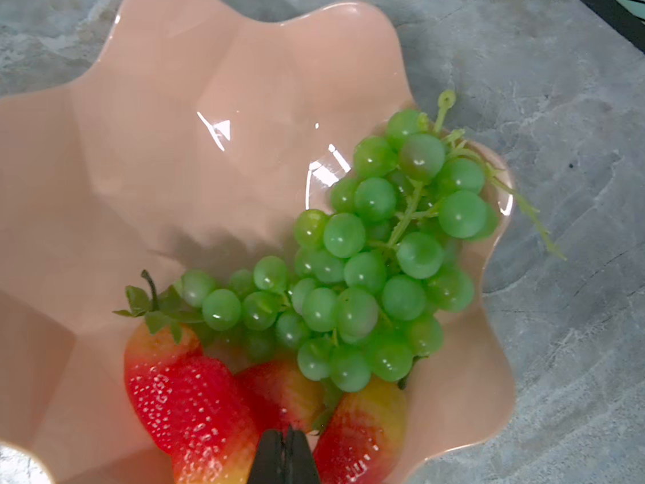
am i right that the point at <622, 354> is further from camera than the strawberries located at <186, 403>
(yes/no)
Yes.
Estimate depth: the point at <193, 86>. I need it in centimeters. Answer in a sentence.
In camera coordinates, the point at <193, 86> has a depth of 19.1 centimeters.
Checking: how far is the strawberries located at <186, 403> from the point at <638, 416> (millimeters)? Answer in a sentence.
The distance of the strawberries located at <186, 403> from the point at <638, 416> is about 288 millimeters.
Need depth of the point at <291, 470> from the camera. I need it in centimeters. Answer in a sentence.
The camera is separated from the point at <291, 470> by 8.3 centimeters.
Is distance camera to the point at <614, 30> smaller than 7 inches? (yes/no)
No.
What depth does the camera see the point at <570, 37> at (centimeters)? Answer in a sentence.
Along the camera's viewing axis, the point at <570, 37> is 28.5 centimeters out.
